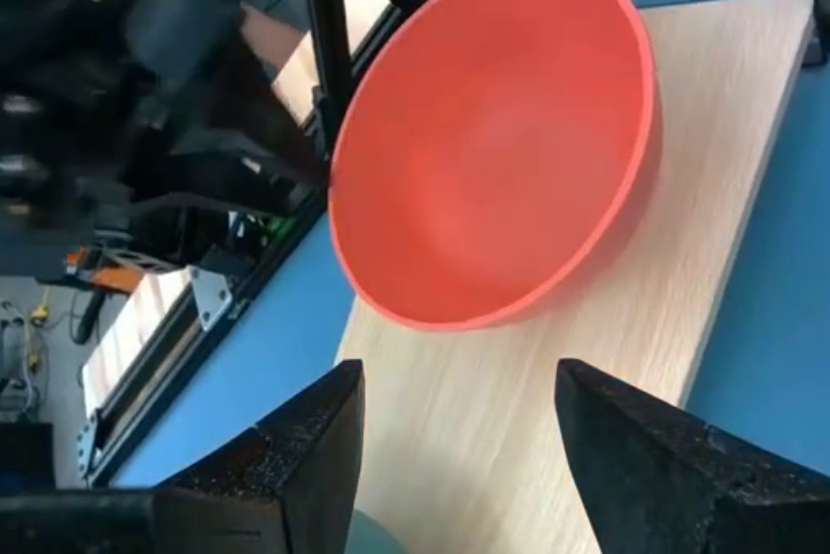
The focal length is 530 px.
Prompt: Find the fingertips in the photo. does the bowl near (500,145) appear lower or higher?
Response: Higher.

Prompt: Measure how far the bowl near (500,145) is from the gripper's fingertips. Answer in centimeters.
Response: 16.3 cm.

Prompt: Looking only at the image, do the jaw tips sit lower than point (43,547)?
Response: No.

